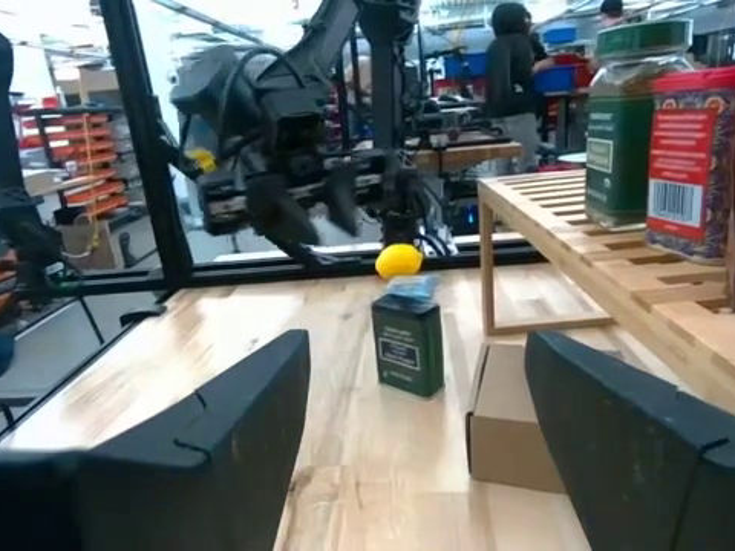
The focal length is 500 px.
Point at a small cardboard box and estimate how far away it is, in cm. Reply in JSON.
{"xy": [509, 458], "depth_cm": 32.5}
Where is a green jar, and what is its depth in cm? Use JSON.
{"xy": [642, 48], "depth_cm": 25.0}
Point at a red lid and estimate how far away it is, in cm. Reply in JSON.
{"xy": [706, 78], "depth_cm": 20.1}
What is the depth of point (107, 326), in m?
0.722
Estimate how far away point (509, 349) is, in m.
0.399
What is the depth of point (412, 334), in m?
0.432
